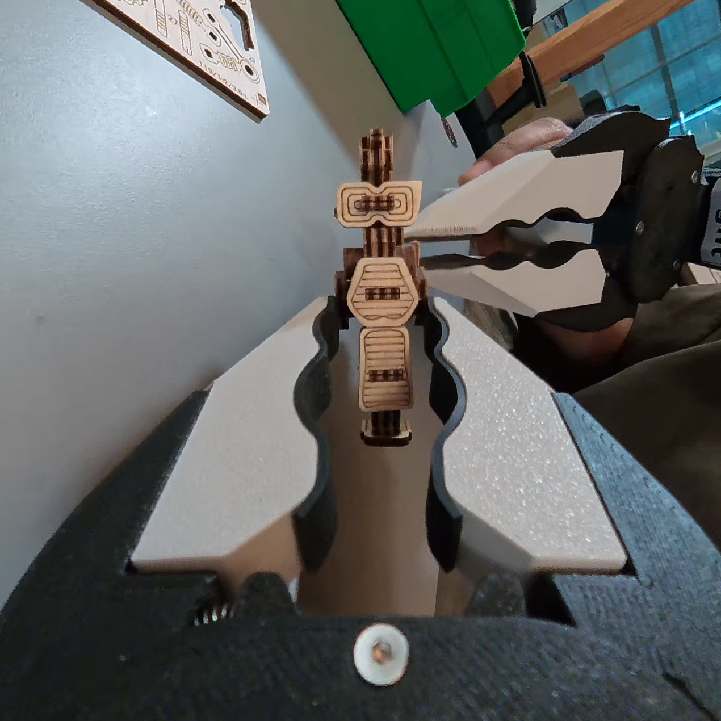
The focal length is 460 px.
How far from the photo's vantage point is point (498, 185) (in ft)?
0.508

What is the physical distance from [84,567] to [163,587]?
12 mm

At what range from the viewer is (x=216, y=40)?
18.4cm

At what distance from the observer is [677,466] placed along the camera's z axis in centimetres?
26.3

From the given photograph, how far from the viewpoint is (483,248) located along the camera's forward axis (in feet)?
0.766

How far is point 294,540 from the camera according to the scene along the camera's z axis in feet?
0.233

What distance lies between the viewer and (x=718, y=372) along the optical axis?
0.940 feet

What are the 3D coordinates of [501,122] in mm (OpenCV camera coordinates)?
(598, -1007, 1846)

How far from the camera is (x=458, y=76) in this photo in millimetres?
328

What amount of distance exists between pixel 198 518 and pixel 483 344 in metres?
0.070

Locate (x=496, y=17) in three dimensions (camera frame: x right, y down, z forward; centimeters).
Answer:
(9.3, -23.4, 29.5)

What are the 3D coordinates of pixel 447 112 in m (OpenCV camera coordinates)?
(0.069, -0.197, 0.350)

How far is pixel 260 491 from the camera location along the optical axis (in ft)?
0.246

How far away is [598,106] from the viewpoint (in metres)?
4.509

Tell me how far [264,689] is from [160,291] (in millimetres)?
109

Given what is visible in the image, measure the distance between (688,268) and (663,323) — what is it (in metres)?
0.377
